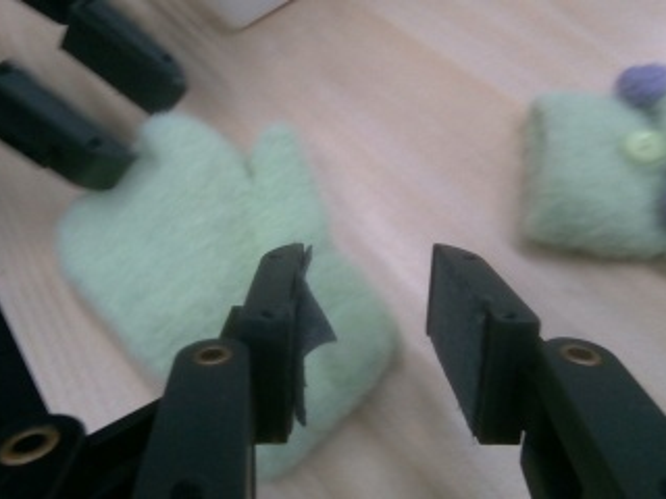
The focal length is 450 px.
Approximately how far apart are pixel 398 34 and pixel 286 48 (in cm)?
4.9

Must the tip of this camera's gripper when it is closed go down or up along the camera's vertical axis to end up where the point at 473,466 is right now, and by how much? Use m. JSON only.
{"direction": "down", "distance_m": 0.050}

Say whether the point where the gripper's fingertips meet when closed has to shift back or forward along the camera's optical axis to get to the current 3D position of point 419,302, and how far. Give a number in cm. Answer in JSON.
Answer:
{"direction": "forward", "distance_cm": 2.7}

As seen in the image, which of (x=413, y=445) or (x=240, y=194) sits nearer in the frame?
(x=413, y=445)

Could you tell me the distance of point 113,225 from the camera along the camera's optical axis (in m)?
0.139

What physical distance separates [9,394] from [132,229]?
6.35 inches

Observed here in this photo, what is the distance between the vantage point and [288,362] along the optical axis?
0.229 ft

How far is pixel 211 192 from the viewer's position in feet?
0.457

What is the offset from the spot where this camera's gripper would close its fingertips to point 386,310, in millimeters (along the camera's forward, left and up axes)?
(24, -9, -12)

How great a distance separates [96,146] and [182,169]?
24 millimetres

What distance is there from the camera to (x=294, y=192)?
0.484ft

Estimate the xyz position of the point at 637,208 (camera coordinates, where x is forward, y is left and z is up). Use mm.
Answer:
(130, -87, 12)

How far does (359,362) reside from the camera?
0.406 feet

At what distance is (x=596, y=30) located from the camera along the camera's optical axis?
0.182m

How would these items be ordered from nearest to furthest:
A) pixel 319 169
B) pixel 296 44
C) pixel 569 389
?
1. pixel 569 389
2. pixel 319 169
3. pixel 296 44

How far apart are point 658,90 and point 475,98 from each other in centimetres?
5.7

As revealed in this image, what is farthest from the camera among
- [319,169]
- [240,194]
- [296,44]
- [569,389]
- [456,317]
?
[296,44]

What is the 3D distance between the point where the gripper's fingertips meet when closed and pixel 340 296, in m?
0.011

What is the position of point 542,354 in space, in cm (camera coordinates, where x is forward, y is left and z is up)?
(6.8, -3.1, -1.6)

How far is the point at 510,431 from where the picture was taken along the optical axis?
7.4cm

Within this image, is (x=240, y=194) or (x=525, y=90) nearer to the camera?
(x=240, y=194)

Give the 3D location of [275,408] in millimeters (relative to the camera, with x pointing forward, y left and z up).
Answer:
(70, 9, -25)

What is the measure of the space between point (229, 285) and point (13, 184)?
0.128 m

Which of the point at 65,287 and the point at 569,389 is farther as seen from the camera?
the point at 65,287

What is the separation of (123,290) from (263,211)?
4.8cm

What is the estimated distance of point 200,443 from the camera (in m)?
0.050

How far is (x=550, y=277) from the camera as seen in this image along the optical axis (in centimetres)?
13.8
